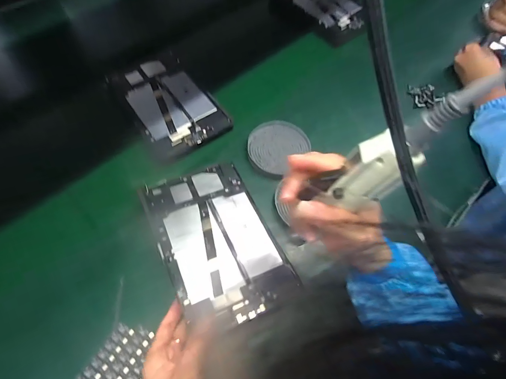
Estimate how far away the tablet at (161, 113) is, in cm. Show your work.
Opposite edges: (140, 63), (197, 147)
Physical size ≈ 19.8 cm
Apparent size = sqrt((197 - 140)^2 + (147 - 63)^2) = 102 px
Focal length ≈ 290 px
Depth = focal length * physical size / apparent size = 290 * 19.8 / 102 = 56.3 cm
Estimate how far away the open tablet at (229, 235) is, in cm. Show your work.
Opposite edges: (186, 174), (253, 319)
Physical size ≈ 22.8 cm
Apparent size = sqrt((253 - 186)^2 + (319 - 174)^2) = 160 px
Depth = focal length * physical size / apparent size = 290 * 22.8 / 160 = 41.3 cm
